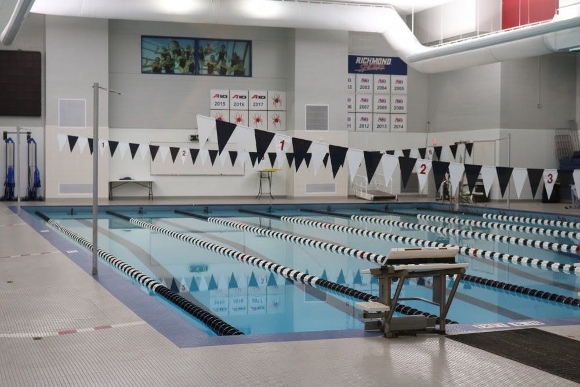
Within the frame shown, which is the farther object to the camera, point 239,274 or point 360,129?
point 360,129

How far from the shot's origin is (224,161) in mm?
16672

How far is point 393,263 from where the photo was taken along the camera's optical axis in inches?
154

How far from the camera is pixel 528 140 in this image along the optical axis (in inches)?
642

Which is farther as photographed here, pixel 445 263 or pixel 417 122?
pixel 417 122

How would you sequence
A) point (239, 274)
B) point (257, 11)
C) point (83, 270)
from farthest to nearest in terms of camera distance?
point (257, 11) > point (239, 274) > point (83, 270)

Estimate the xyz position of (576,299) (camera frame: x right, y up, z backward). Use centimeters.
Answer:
(256, -95, -583)

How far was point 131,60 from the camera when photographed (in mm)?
16547

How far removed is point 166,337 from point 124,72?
45.1ft

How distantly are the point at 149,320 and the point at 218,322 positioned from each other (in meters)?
0.67

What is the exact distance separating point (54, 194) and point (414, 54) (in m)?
9.16

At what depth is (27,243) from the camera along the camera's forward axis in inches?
310

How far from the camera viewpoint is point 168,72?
662 inches

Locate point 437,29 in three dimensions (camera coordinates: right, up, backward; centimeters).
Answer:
(383, 425, -1695)

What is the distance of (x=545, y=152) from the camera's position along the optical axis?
54.1 feet

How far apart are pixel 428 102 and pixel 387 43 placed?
2.71 m

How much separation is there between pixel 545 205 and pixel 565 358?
1237cm

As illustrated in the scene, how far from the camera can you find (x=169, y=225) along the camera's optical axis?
12.0 metres

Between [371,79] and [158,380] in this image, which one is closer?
[158,380]

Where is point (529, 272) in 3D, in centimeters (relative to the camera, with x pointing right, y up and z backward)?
(276, -92, -755)

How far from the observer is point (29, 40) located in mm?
15516

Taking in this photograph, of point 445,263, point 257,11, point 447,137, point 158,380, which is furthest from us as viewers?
point 447,137

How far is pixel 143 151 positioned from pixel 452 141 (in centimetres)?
816
